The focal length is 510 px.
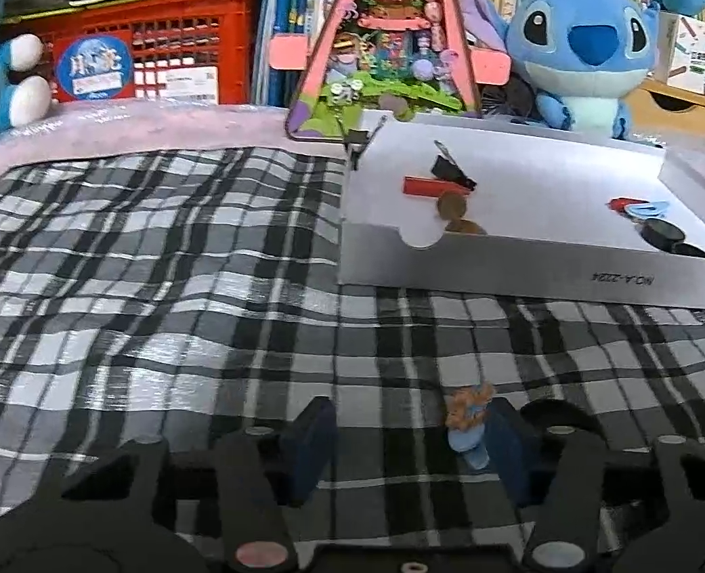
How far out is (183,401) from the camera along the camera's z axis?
0.172 m

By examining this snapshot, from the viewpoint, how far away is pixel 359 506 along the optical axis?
5.96 inches

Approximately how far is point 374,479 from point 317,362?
5.7 cm

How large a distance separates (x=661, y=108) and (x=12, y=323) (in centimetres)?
65.6

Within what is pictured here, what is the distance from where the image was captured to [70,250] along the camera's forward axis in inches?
10.45

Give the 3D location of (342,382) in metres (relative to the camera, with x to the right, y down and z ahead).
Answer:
(-0.004, 0.037, 0.194)

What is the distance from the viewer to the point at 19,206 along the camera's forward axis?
0.306m

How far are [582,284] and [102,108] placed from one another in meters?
0.493

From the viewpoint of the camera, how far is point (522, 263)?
234mm

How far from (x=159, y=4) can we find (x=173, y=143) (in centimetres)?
18.2

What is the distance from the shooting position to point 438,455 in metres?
0.169

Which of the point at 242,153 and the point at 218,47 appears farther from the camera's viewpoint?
the point at 218,47

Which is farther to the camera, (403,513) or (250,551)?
(403,513)

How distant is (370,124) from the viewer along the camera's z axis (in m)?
0.417

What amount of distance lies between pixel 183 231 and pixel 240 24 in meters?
0.298

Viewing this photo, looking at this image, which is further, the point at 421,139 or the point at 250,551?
the point at 421,139

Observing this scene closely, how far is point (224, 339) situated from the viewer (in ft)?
0.671

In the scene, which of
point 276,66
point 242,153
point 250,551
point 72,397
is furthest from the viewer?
point 276,66

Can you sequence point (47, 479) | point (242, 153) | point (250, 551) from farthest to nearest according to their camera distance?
1. point (242, 153)
2. point (47, 479)
3. point (250, 551)

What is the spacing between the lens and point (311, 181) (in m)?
0.342

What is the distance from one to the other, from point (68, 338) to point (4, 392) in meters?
0.039

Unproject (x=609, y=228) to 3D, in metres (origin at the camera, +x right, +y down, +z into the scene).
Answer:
(0.179, -0.041, 0.321)

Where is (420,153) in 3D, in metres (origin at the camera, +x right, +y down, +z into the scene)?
(0.055, -0.109, 0.402)
